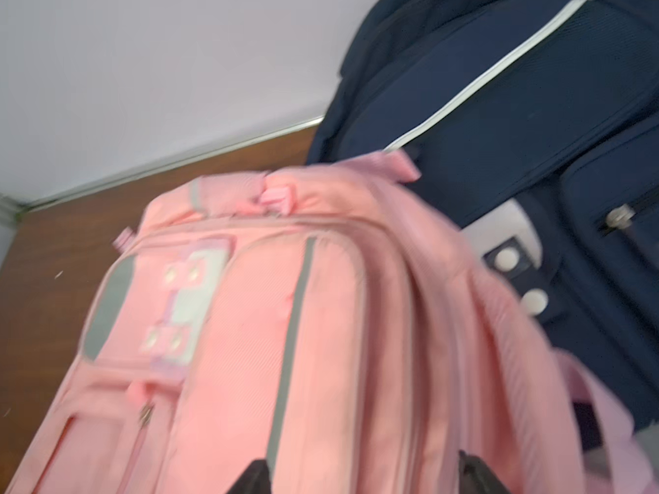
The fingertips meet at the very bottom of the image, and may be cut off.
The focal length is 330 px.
Q: Depth estimate for the zipper slider @ 620,217, please.
(1) 42.8 cm
(2) 22.0 cm
A: 2
Q: Relative to the hand, does the zipper slider @ 620,217 fall on the left or right?
(1) right
(2) left
A: 1
Q: For alignment with the zipper slider @ 620,217, how much vertical motion in the tool frame does the gripper need?
(1) 2.9 cm down
(2) 2.9 cm up
A: 2
